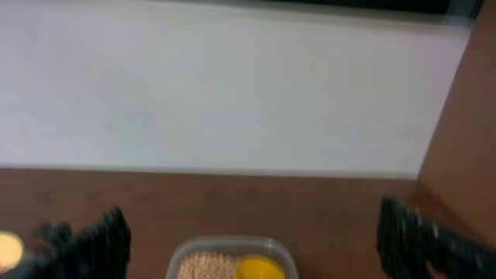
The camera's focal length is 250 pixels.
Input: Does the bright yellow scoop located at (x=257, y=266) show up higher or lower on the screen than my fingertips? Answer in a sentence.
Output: In the camera image, the bright yellow scoop located at (x=257, y=266) appears lower than the fingertips.
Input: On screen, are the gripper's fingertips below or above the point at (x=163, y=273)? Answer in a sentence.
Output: The gripper's fingertips appear above the point at (x=163, y=273) in the camera image.
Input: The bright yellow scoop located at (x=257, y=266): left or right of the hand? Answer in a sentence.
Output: For alignment with the bright yellow scoop located at (x=257, y=266), the direction of travel is right.
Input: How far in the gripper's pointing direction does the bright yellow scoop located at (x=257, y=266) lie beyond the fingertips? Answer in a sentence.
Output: Depth-wise, along the approach, the bright yellow scoop located at (x=257, y=266) lies in front of the fingers by 160 millimeters.
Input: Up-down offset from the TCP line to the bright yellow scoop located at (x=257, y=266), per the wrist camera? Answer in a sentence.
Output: The gripper's vertical error to the bright yellow scoop located at (x=257, y=266), expressed in its own frame, is 223 millimeters down.
